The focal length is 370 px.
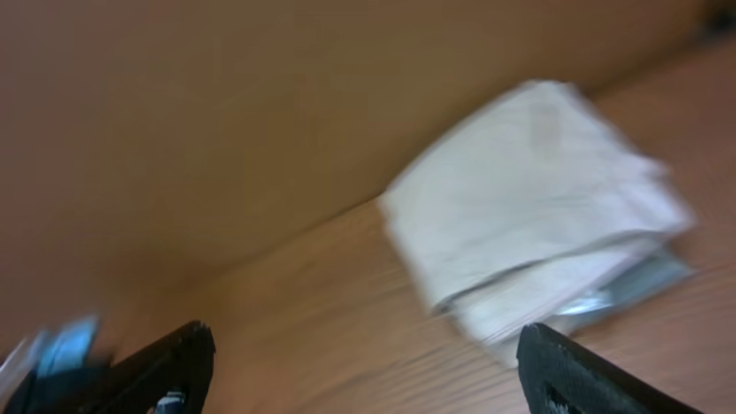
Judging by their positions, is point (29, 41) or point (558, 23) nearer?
point (29, 41)

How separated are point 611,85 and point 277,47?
0.45 metres

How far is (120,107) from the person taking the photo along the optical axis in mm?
389

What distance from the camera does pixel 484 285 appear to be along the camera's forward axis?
14.11 inches

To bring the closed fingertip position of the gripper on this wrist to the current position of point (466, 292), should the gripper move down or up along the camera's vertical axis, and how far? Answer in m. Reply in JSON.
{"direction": "down", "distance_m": 0.051}

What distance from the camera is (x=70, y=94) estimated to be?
36.8 centimetres

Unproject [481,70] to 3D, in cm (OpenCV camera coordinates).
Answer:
(14.5, -16.8, 46.4)

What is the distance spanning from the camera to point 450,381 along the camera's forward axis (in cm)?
41.3

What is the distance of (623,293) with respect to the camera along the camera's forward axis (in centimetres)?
37.2

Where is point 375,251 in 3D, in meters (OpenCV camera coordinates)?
(0.016, 0.068, 0.553)

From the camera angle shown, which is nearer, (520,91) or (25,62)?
(25,62)

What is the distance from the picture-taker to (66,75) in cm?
35.3

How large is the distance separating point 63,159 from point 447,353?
0.49 meters

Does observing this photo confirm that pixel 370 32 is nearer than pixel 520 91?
Yes

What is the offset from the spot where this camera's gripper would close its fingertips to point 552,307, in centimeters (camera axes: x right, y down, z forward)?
(16.3, 5.4, 22.8)

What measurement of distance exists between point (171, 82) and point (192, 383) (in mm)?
377

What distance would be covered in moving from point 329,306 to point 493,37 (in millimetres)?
413

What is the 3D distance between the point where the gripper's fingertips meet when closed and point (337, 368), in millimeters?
431

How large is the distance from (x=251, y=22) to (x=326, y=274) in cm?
36.0

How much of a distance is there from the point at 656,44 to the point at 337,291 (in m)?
0.55

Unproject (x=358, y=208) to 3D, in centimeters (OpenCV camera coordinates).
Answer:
(-1.1, 0.5, 61.4)

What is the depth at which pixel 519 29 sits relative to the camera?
43.2cm

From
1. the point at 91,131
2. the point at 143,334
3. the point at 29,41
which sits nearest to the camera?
the point at 29,41

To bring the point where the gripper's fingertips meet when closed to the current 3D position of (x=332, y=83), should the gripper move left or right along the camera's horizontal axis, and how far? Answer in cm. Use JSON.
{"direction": "left", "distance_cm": 3.6}

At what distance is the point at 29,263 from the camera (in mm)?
555

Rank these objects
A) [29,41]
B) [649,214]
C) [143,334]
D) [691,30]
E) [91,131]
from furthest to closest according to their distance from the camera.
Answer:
[143,334] > [691,30] > [91,131] > [29,41] > [649,214]

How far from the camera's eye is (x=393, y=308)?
49.2cm
